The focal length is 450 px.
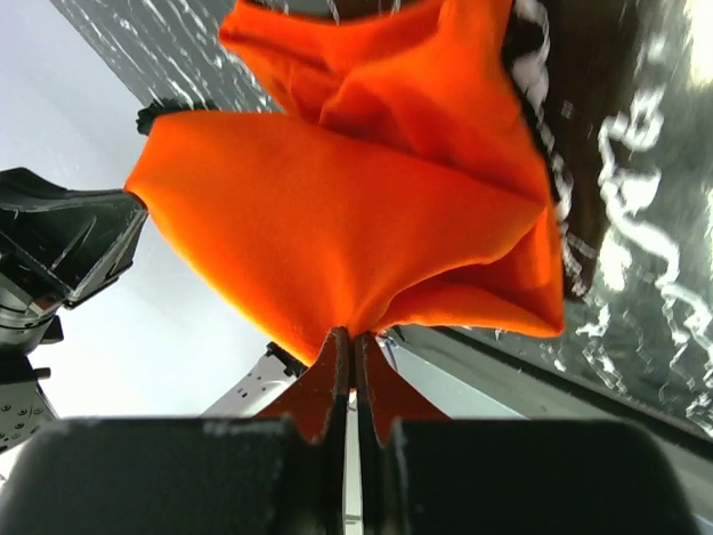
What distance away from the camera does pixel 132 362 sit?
0.825 m

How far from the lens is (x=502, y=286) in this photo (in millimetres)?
243

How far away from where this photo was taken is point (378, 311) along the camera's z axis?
151 millimetres

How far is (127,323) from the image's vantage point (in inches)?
31.60

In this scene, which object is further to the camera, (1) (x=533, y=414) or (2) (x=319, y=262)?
(1) (x=533, y=414)

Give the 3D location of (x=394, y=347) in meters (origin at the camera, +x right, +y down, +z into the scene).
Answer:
(0.063, 0.134, 0.750)

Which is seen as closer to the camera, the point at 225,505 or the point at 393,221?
the point at 225,505

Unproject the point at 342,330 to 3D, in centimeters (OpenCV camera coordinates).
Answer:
(-0.4, 1.9, 13.4)

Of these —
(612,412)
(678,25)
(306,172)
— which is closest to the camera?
(678,25)

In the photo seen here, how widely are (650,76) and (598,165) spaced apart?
0.045 m

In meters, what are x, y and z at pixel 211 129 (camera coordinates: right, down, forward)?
(-0.082, -0.078, 0.253)

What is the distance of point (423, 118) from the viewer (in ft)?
0.660

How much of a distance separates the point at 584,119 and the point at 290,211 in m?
0.124

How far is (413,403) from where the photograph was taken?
0.269ft

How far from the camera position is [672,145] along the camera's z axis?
0.500 feet

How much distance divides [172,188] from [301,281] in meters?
0.112

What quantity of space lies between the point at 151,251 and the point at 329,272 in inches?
28.18

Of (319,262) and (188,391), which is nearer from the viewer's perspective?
(319,262)

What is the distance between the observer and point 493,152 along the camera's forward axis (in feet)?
0.640

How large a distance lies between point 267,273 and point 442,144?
0.101 metres

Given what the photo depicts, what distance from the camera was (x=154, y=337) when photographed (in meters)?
0.836

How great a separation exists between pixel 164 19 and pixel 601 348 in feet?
1.405

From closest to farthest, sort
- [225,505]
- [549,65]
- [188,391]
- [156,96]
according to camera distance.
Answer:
1. [225,505]
2. [549,65]
3. [156,96]
4. [188,391]
